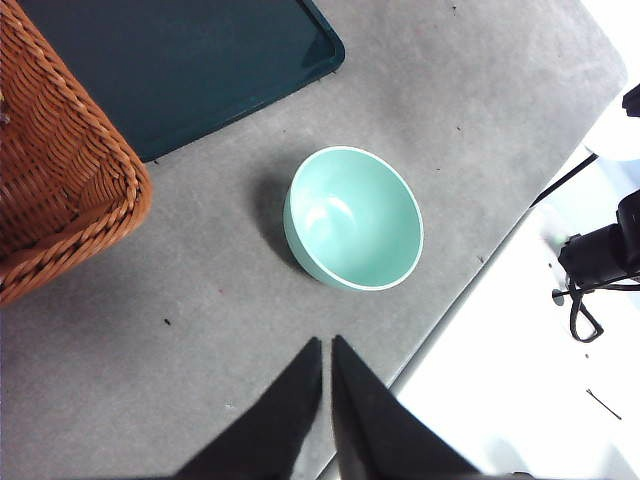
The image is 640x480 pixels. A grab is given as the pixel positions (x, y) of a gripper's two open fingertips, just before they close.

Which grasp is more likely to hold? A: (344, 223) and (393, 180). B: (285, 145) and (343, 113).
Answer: A

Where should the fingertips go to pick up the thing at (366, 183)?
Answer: [[288, 150], [316, 205]]

